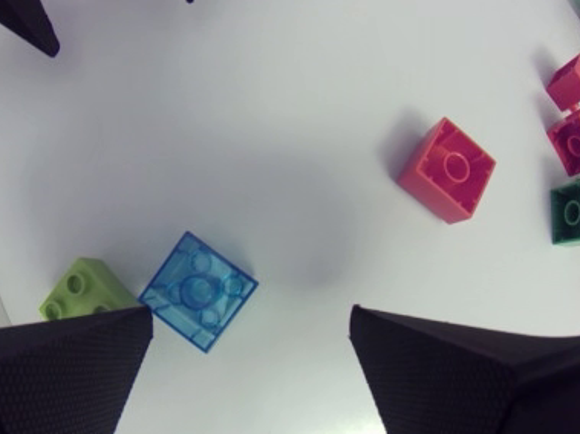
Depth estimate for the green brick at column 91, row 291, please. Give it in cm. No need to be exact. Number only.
12
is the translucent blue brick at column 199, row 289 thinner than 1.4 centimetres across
Nope
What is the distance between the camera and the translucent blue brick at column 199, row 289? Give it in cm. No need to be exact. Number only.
12
